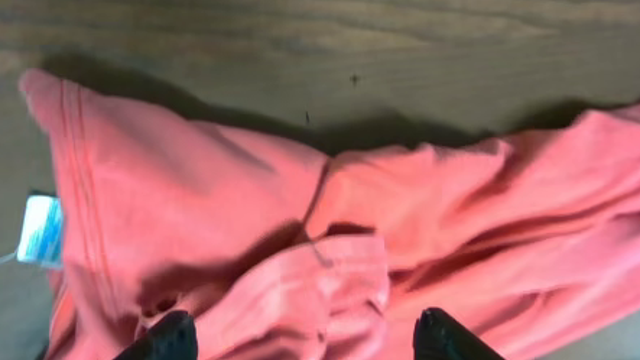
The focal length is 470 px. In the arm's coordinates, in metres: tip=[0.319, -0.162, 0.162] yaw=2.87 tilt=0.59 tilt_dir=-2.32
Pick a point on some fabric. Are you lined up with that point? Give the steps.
Fabric: at (532, 230)
Going straight down, the gripper lands at: (219, 250)
Error right in the picture ≈ 0.199 m
Error up in the picture ≈ 0.006 m
Picture right, in the arm's axes = (cos(yaw), sin(yaw)) = (cos(2.87), sin(2.87)) = (-0.963, 0.268)
Picture up, in the arm's axes = (-sin(yaw), cos(yaw)) = (-0.268, -0.963)
Move = error right × picture right + error up × picture up = 0.199 × (-0.963, 0.268) + 0.006 × (-0.268, -0.963) = (-0.193, 0.048) m
Target = tip + move = (0.319, -0.162) + (-0.193, 0.048) = (0.126, -0.114) m
Distance to move = √((-0.193)² + 0.048²) = 0.199 m
Lined up (within 0.02 m)? 0.199 ≥ 0.02, so no
